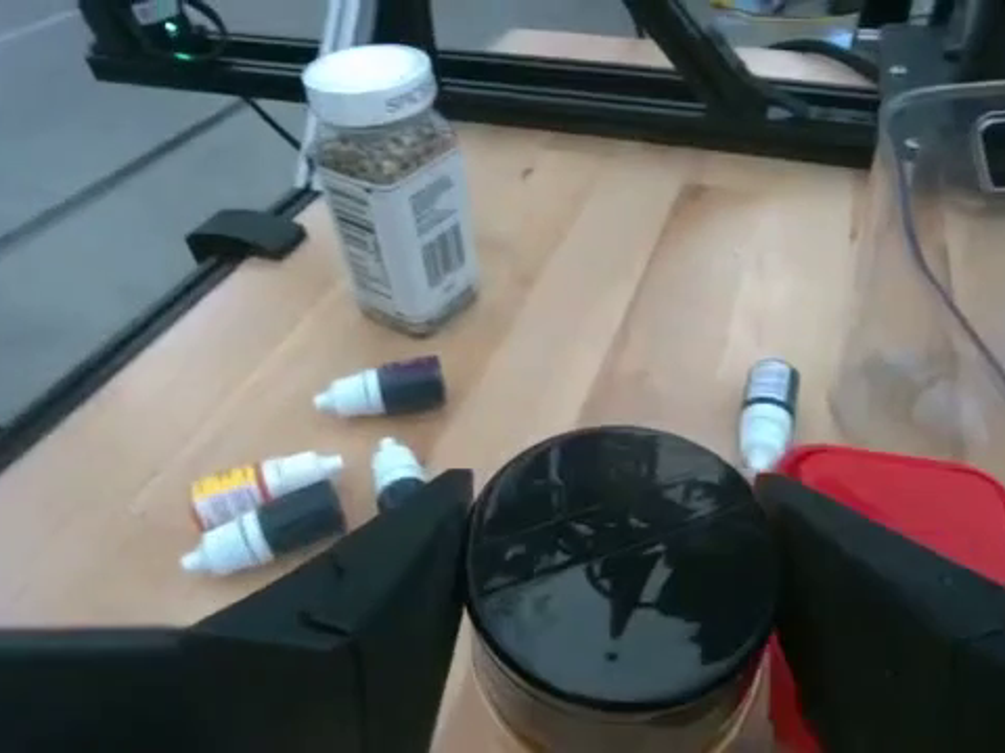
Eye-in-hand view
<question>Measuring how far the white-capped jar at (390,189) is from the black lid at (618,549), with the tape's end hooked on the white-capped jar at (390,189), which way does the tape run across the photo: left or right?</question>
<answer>right</answer>
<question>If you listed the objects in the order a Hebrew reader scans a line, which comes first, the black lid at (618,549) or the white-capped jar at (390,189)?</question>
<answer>the black lid</answer>
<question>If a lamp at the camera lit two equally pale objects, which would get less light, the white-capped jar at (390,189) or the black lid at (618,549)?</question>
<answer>the white-capped jar</answer>
